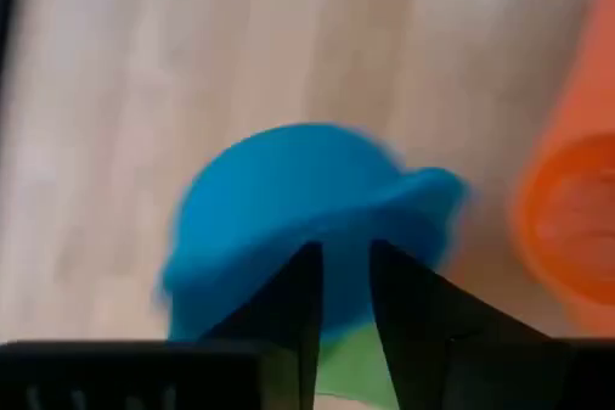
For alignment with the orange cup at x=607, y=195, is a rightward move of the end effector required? yes
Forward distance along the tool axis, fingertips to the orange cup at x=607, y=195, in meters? roughly 0.035 meters
